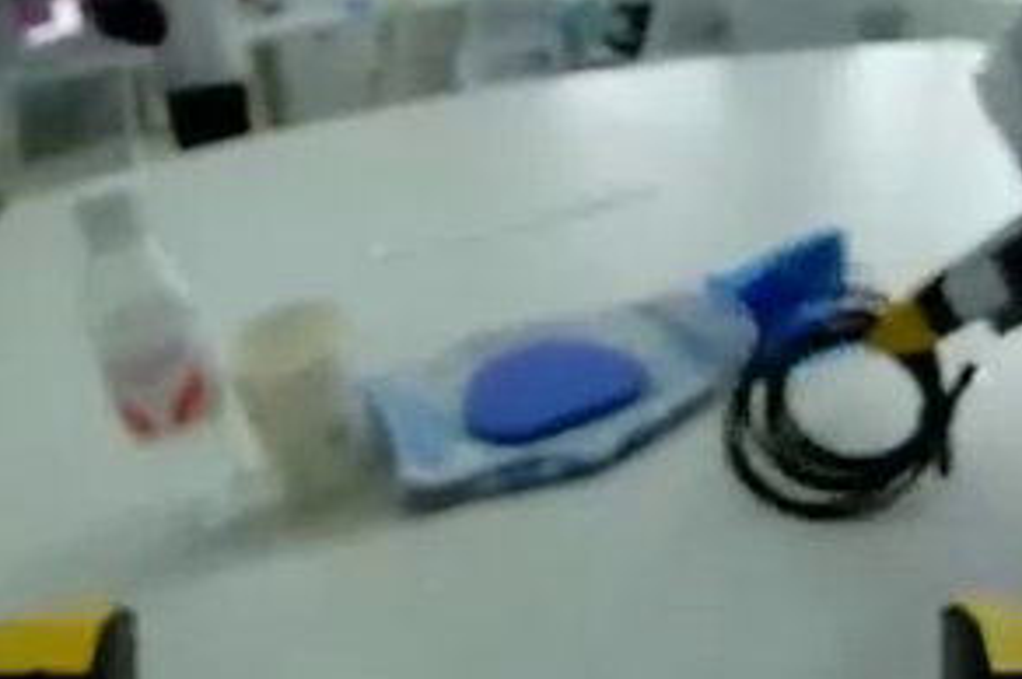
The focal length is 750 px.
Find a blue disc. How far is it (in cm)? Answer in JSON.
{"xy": [544, 386], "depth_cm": 41.9}
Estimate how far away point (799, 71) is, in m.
1.314
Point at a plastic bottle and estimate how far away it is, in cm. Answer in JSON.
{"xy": [145, 341], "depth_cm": 29.3}
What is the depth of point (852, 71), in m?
1.329
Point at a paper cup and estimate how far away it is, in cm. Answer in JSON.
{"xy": [295, 386], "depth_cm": 32.6}
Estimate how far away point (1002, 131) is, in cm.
25.9
